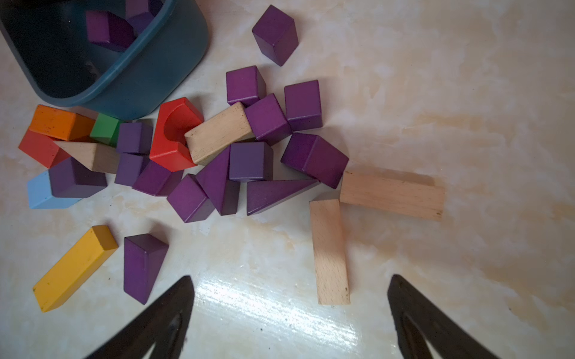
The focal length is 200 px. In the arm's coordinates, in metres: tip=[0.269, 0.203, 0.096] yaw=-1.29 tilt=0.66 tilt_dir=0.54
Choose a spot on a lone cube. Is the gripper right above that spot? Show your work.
Lone cube: at (275, 34)
Going straight down, the gripper lands at: (308, 253)
Offset right in the picture ≈ -0.025 m
Offset up in the picture ≈ 0.179 m
Picture right, in the arm's axes = (cos(yaw), sin(yaw)) = (cos(-1.29), sin(-1.29)) = (0.277, -0.961)
Picture up, in the arm's axes = (-sin(yaw), cos(yaw)) = (0.961, 0.277)
Move = offset right · picture right + offset up · picture up = -0.025 · (0.277, -0.961) + 0.179 · (0.961, 0.277) = (0.165, 0.074) m
Target = tip + move = (0.269, 0.203) + (0.165, 0.074) = (0.434, 0.277) m
Distance to move = √(0.165² + 0.074²) = 0.181 m
Lined up (within 0.02 m)? 0.181 ≥ 0.02, so no
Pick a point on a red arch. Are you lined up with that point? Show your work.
Red arch: at (174, 133)
Going straight down, the gripper lands at: (308, 253)
Offset right in the picture ≈ -0.125 m
Offset up in the picture ≈ 0.102 m
Picture right, in the arm's axes = (cos(yaw), sin(yaw)) = (cos(-1.29), sin(-1.29)) = (0.277, -0.961)
Picture up, in the arm's axes = (-sin(yaw), cos(yaw)) = (0.961, 0.277)
Move = offset right · picture right + offset up · picture up = -0.125 · (0.277, -0.961) + 0.102 · (0.961, 0.277) = (0.063, 0.148) m
Target = tip + move = (0.269, 0.203) + (0.063, 0.148) = (0.332, 0.351) m
Distance to move = √(0.063² + 0.148²) = 0.161 m
Lined up (within 0.02 m)? 0.161 ≥ 0.02, so no
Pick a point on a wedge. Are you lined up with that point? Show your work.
Wedge: at (141, 264)
Going straight down, the gripper lands at: (308, 253)
Offset right in the picture ≈ -0.152 m
Offset up in the picture ≈ -0.012 m
Picture right, in the arm's axes = (cos(yaw), sin(yaw)) = (cos(-1.29), sin(-1.29)) = (0.277, -0.961)
Picture up, in the arm's axes = (-sin(yaw), cos(yaw)) = (0.961, 0.277)
Move = offset right · picture right + offset up · picture up = -0.152 · (0.277, -0.961) + (-0.012) · (0.961, 0.277) = (-0.054, 0.143) m
Target = tip + move = (0.269, 0.203) + (-0.054, 0.143) = (0.215, 0.346) m
Distance to move = √((-0.054)² + 0.143²) = 0.153 m
Lined up (within 0.02 m)? 0.153 ≥ 0.02, so no
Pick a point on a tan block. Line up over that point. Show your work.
Tan block: at (217, 133)
Going straight down, the gripper lands at: (308, 253)
Offset right in the picture ≈ -0.076 m
Offset up in the picture ≈ 0.096 m
Picture right, in the arm's axes = (cos(yaw), sin(yaw)) = (cos(-1.29), sin(-1.29)) = (0.277, -0.961)
Picture up, in the arm's axes = (-sin(yaw), cos(yaw)) = (0.961, 0.277)
Move = offset right · picture right + offset up · picture up = -0.076 · (0.277, -0.961) + 0.096 · (0.961, 0.277) = (0.071, 0.100) m
Target = tip + move = (0.269, 0.203) + (0.071, 0.100) = (0.340, 0.303) m
Distance to move = √(0.071² + 0.100²) = 0.123 m
Lined up before the move (within 0.02 m)? 0.123 ≥ 0.02, so no
